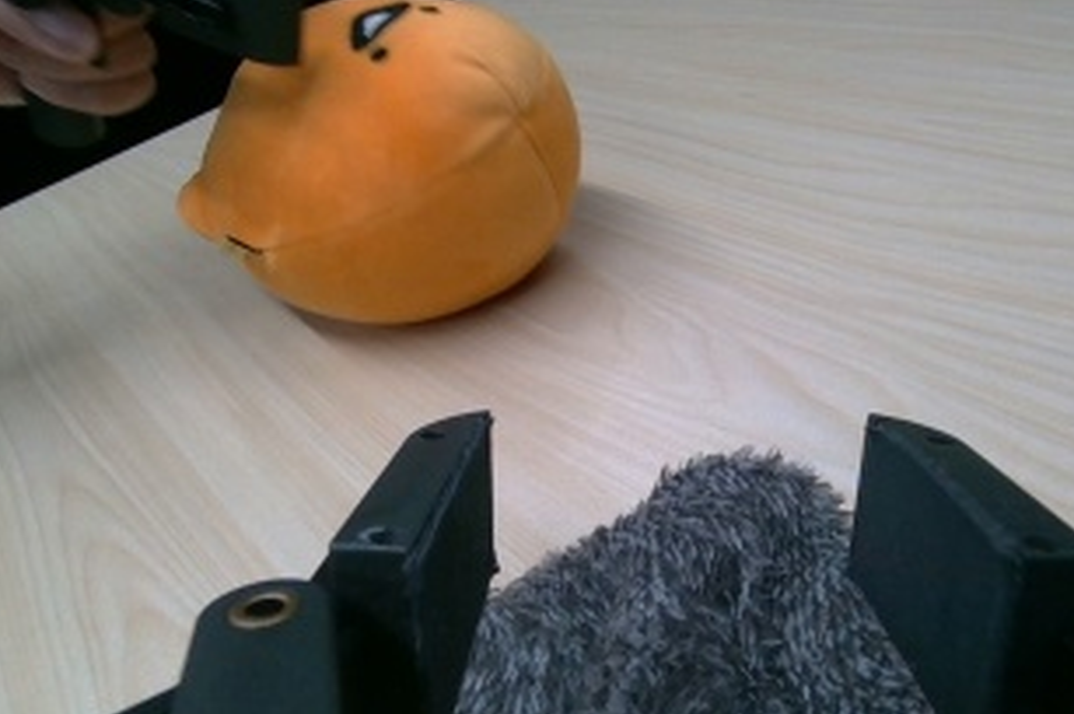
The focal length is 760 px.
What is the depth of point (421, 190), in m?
0.239
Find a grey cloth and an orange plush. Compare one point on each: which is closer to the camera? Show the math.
Grey cloth: pixel (690, 701), depth ≈ 12.1 cm
Orange plush: pixel (383, 187), depth ≈ 23.8 cm
Comparison: 12.1 < 23.8
Closer to the camera: grey cloth
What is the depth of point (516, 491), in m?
0.221
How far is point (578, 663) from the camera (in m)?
0.149
